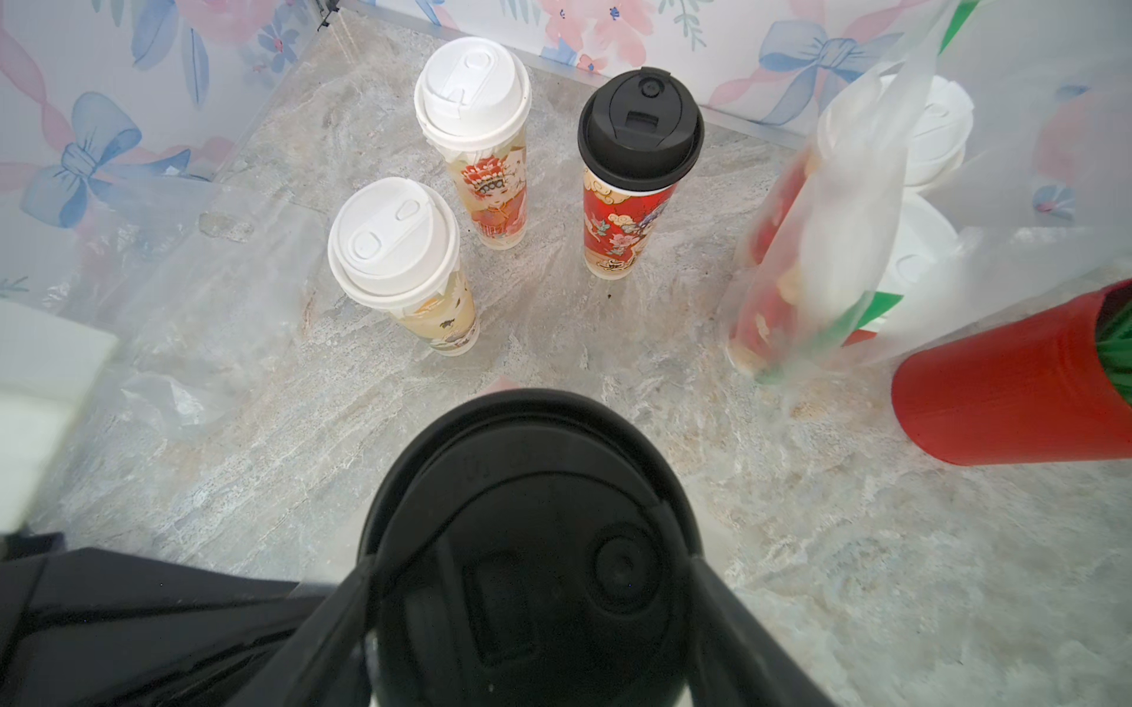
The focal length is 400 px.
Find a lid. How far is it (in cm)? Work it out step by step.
Position in the image: (642, 121)
Edge pixels: (593, 173), (689, 91)
Apparent size = √((689 − 593)² + (173 − 91)²) = 126 px
True size ≈ 8.6 cm
Depth = focal length × true size / apparent size = 400 × 8.6 / 126 = 27.3 cm
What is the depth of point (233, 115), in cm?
55.9
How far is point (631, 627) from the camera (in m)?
0.091
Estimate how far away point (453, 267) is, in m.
0.277
